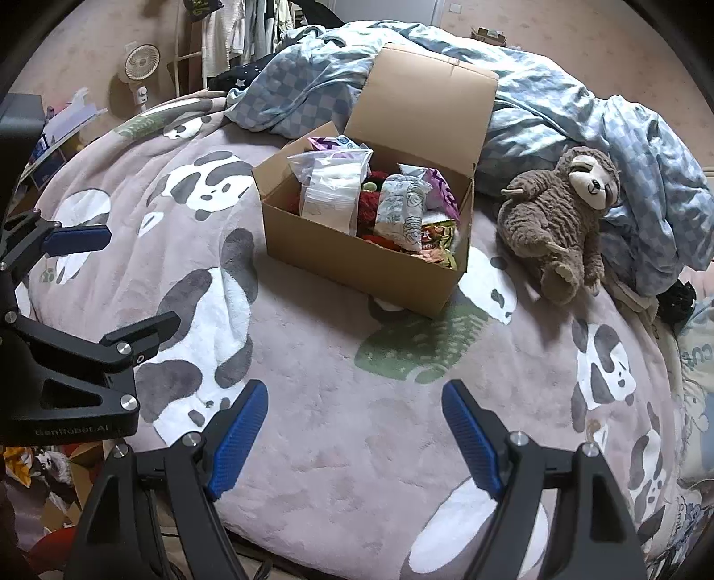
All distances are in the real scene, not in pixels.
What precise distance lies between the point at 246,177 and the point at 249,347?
0.32 meters

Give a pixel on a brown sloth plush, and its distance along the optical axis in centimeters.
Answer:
[562, 214], 33.1 centimeters

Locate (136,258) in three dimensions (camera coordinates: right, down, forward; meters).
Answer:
(-0.326, -0.073, 0.312)

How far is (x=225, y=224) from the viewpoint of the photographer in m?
0.36

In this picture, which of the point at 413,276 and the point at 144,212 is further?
the point at 144,212

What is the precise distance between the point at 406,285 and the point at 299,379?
15.7cm

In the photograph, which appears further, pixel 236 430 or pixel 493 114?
pixel 493 114

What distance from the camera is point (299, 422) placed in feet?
0.88

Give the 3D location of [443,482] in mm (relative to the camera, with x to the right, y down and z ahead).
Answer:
(97, 190, 244)

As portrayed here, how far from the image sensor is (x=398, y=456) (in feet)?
0.84

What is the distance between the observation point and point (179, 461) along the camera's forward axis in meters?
0.06

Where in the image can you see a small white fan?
(142, 62)

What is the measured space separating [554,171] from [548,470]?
526 millimetres

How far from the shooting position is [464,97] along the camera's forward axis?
13.64 inches

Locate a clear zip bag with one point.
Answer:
(332, 190)

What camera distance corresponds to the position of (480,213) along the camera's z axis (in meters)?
0.47

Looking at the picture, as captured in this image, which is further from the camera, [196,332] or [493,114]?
[493,114]

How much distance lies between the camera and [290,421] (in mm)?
266

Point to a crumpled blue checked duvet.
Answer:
(580, 120)

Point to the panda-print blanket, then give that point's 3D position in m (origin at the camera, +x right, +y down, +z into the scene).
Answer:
[312, 357], at (-0.047, 0.056, 0.302)

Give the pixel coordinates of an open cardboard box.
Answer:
(357,261)

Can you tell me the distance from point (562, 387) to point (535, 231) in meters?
0.23

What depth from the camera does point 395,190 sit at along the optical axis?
320 mm
